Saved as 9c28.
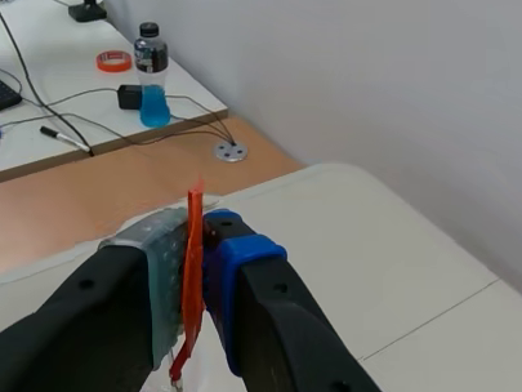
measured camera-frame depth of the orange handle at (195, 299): 120 millimeters
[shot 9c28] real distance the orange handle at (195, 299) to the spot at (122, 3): 1662 millimeters
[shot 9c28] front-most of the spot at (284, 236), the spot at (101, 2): the spot at (284, 236)
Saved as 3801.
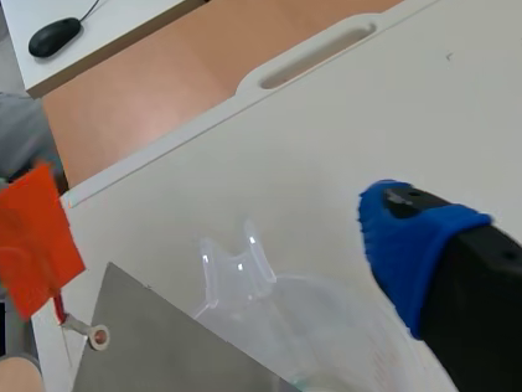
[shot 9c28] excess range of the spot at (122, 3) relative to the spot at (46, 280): 1081 millimeters
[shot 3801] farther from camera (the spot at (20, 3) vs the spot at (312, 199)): the spot at (20, 3)
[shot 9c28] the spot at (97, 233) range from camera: 882 millimeters
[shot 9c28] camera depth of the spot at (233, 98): 1227 millimeters
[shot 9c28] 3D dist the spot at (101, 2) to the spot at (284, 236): 1401 millimeters
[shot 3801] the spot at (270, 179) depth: 332 millimeters
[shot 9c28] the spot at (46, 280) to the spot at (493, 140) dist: 586 millimeters
